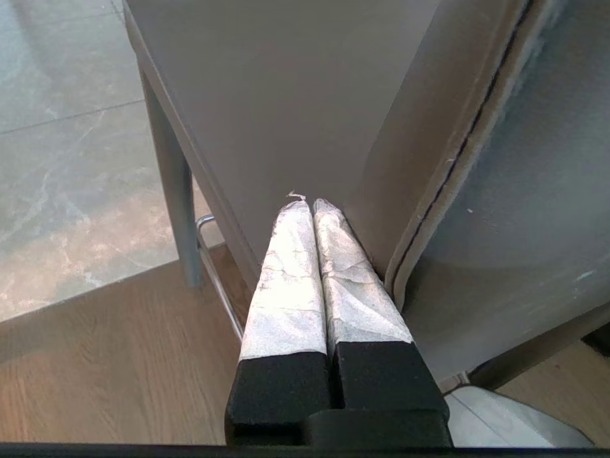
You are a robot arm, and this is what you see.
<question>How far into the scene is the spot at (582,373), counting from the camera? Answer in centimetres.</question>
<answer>about 86.0 centimetres</answer>
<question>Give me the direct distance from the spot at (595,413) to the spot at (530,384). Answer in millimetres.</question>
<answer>about 123 millimetres</answer>
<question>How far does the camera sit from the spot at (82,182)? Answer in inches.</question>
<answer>about 39.9 inches</answer>
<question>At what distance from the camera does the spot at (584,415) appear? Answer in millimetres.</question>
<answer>about 808 millimetres</answer>
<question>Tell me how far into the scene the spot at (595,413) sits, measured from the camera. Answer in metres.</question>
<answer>about 0.814 metres</answer>
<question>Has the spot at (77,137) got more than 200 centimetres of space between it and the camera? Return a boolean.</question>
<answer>false</answer>
